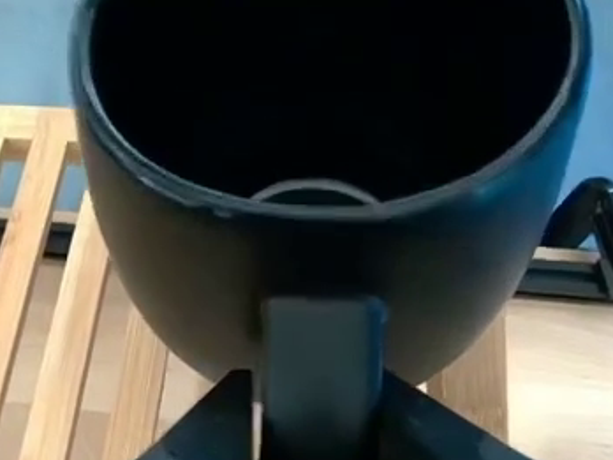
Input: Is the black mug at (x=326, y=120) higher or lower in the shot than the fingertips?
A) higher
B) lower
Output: A
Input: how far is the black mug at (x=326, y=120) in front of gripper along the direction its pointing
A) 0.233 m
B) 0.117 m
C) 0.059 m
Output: C
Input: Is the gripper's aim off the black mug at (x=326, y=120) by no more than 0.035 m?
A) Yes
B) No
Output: B
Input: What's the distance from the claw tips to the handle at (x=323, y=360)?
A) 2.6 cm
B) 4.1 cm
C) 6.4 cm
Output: A
